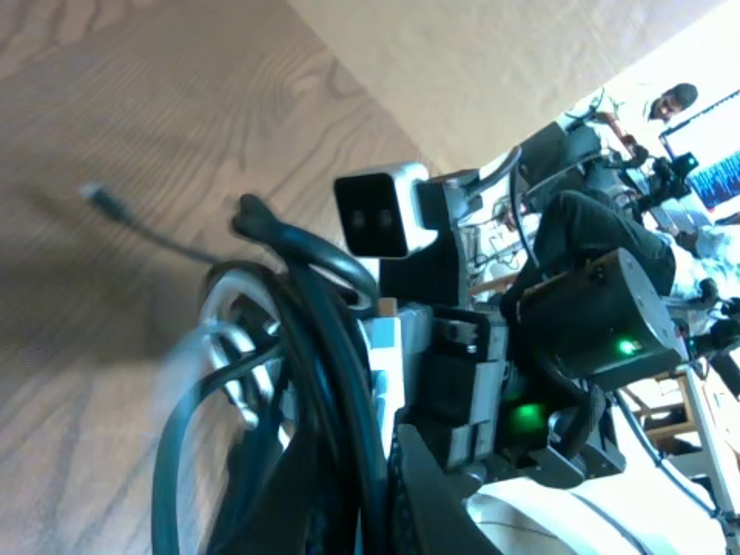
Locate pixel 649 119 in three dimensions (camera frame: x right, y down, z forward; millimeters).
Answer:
(1863, -1053, 3333)

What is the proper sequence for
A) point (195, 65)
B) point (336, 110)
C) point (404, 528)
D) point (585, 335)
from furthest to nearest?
point (336, 110) > point (195, 65) > point (585, 335) > point (404, 528)

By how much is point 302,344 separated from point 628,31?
778mm

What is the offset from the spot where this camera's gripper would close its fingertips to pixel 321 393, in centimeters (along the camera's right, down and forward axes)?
(-0.6, -1.5, -1.4)

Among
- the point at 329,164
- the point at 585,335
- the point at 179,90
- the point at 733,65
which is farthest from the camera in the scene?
the point at 733,65

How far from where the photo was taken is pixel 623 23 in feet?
2.212

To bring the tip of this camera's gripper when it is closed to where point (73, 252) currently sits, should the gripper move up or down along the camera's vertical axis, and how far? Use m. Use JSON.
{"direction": "up", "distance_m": 0.052}

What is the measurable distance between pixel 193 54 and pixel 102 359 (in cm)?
35.9

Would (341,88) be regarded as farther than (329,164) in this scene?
Yes

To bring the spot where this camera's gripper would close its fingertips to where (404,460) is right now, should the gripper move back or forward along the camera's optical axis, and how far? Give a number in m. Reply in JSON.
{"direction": "back", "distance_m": 0.019}

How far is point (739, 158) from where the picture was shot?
3003 millimetres

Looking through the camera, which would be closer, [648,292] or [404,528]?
[404,528]

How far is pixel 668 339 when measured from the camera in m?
0.244

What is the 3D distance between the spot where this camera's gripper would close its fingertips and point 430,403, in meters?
0.124

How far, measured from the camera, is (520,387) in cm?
26.5

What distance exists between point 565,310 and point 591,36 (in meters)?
0.602

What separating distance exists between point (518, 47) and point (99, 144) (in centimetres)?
58.2

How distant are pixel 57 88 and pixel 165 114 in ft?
0.303

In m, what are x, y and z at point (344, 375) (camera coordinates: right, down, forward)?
(-0.004, 0.016, 0.081)

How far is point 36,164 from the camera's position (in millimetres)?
358

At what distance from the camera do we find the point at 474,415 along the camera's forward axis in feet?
0.682

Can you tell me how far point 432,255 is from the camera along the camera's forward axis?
0.239 m

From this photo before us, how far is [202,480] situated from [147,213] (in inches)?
8.42

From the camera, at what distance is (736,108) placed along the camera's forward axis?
3.013m

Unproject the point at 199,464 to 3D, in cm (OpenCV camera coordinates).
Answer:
(-12.1, 13.3, 35.1)

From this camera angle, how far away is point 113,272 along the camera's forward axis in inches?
14.37

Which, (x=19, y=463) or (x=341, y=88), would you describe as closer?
(x=19, y=463)
